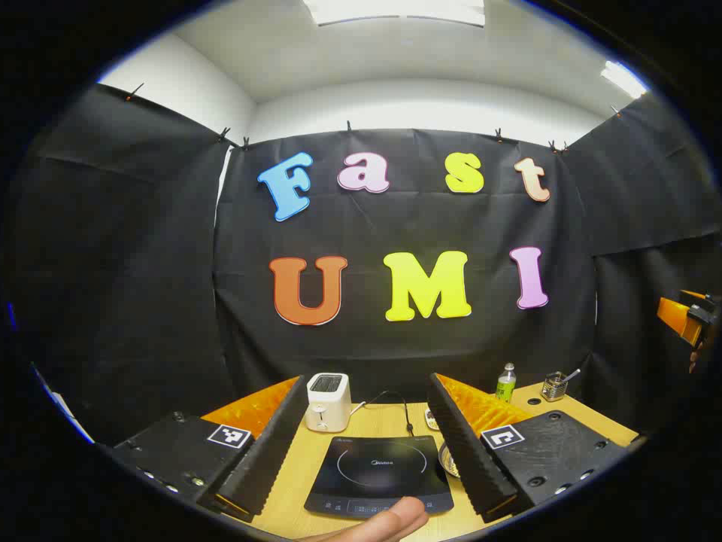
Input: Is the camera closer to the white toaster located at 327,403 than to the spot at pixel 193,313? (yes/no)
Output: Yes
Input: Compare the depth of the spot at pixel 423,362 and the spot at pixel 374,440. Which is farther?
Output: The spot at pixel 423,362, by depth.
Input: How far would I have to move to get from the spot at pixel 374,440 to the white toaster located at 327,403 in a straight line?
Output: They're about 17.5 centimeters apart.
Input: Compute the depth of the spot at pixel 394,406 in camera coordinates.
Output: 73.3 centimeters, roughly.
